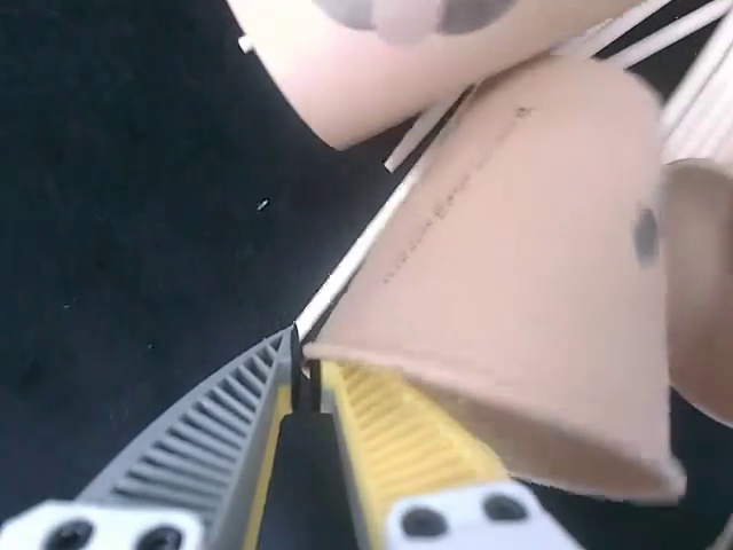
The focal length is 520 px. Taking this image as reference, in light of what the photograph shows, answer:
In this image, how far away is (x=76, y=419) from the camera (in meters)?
0.195

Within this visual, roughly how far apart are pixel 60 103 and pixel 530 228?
15.1 centimetres

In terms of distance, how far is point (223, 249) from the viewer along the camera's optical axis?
0.181 m

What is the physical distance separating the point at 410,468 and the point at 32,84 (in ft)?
0.538

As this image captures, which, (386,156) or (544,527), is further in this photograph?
(386,156)

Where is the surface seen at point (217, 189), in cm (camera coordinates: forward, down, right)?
(17.6, -2.6, -4.6)

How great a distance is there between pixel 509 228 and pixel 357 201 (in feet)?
0.256

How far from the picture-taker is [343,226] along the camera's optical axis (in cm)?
18.0

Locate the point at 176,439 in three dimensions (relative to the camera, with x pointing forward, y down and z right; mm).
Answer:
(92, 30, -31)

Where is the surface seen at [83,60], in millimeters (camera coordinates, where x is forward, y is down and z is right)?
(165, -66, -85)

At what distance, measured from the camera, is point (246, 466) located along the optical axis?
9.0cm

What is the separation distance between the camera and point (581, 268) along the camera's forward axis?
0.333 feet

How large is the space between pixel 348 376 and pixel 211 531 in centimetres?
4.8

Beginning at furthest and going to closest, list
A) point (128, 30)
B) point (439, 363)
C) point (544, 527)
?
point (128, 30) → point (439, 363) → point (544, 527)

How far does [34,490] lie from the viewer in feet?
0.661

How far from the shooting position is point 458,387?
0.308 feet

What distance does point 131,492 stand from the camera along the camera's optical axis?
0.079m

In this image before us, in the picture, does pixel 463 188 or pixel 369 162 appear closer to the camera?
pixel 463 188

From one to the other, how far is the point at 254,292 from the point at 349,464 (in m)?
0.101

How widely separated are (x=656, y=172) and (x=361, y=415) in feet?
0.300

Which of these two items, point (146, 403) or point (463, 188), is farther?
point (146, 403)

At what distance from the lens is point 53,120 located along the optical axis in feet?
0.553

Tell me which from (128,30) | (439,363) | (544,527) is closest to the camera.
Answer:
(544,527)
